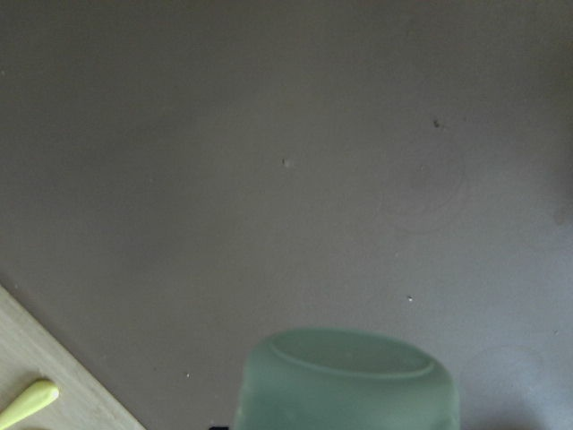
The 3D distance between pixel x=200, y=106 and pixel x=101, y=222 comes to 108 millimetres.
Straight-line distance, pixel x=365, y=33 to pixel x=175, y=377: 293 millimetres.
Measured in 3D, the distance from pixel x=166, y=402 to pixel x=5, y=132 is 244 millimetres.
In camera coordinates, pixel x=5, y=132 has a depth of 255 millimetres.
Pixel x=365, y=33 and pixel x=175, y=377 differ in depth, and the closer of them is pixel x=365, y=33.
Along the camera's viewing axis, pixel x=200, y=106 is 248 millimetres out.
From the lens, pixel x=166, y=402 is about 353 millimetres away.
